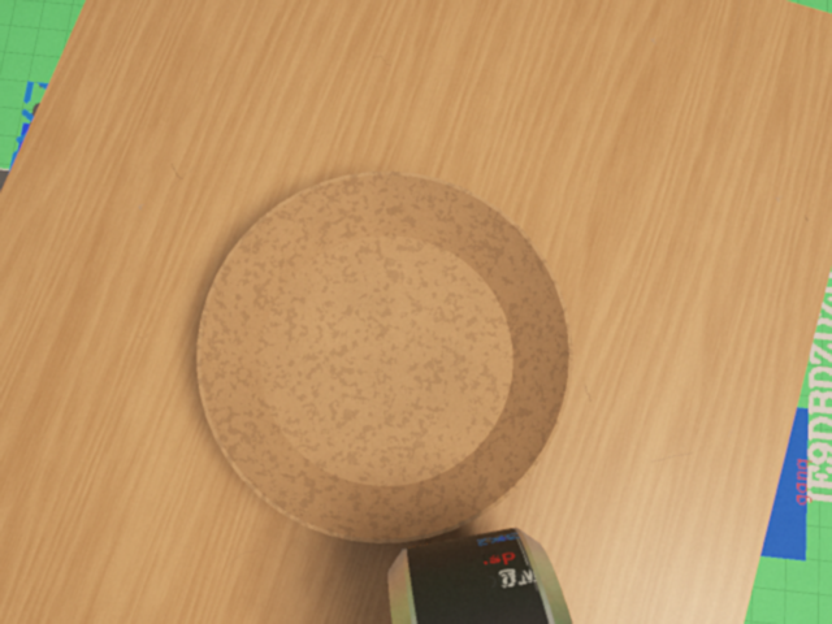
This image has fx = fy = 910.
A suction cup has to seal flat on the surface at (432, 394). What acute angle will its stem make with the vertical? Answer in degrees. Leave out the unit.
0
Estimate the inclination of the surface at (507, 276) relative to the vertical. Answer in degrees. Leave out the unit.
45
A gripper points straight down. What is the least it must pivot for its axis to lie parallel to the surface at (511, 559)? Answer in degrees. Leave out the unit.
30
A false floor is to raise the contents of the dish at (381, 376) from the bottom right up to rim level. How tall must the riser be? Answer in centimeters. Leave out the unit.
1.4
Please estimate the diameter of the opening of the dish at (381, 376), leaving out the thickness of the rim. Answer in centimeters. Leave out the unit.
9.9
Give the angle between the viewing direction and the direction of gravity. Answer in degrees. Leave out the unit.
12
